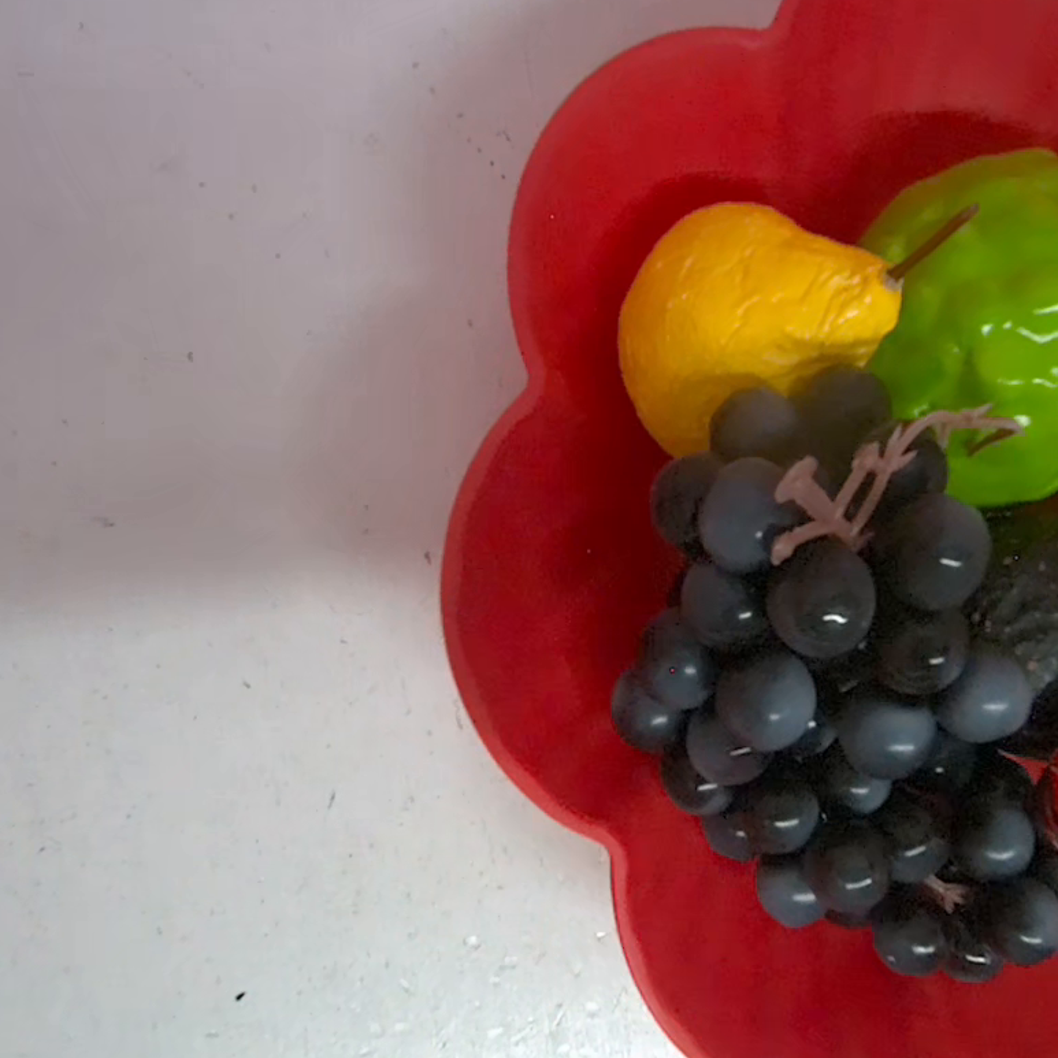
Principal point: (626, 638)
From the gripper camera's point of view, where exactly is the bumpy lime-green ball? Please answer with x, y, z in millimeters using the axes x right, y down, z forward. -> 80, -57, 185
